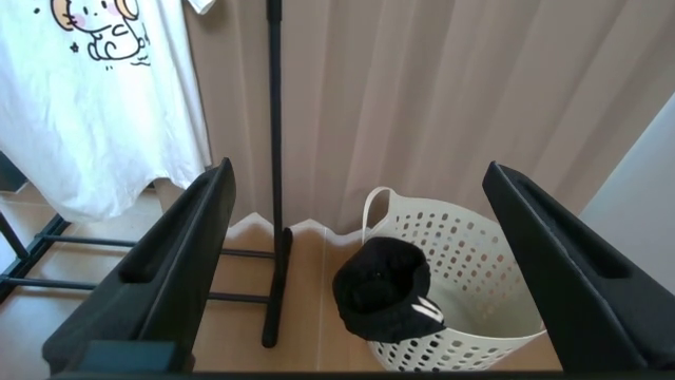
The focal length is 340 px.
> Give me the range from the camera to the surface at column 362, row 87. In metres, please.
0.857 m.
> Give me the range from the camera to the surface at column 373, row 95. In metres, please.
0.880 m.
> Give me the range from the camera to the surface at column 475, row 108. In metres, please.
0.890 m.
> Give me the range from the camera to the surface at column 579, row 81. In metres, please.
0.833 m.
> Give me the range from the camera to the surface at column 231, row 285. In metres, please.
1.018 m.
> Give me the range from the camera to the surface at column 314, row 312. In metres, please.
0.971 m.
